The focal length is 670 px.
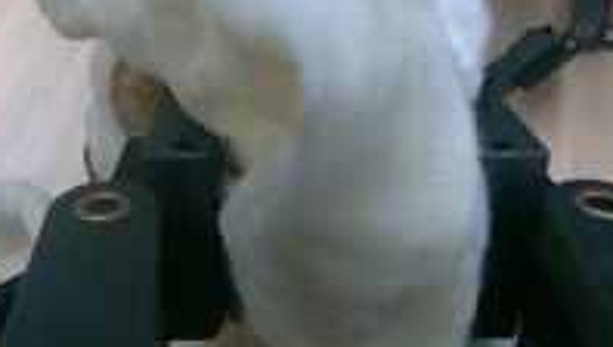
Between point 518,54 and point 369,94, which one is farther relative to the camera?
point 518,54

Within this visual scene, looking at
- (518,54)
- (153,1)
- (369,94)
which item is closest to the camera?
(369,94)

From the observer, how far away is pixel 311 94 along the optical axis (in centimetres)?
6.5

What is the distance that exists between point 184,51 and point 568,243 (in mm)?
51

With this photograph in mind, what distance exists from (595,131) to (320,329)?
23.4 centimetres

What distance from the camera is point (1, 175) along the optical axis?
226mm

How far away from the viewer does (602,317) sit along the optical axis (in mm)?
64

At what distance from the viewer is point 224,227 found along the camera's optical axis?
0.080 meters

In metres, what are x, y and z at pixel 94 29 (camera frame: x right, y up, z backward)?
(-0.033, 0.022, -0.102)

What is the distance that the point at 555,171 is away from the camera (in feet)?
0.870

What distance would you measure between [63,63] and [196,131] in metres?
0.182

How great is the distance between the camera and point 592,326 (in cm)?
6.6

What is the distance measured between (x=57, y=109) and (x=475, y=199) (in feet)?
0.663

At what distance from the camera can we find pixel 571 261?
0.072 m

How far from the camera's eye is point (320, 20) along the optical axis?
0.065 meters

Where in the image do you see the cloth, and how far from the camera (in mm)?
[292, 20], 66 mm

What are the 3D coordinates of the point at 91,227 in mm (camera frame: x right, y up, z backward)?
(-23, -6, -72)

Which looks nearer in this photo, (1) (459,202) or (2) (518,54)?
(1) (459,202)
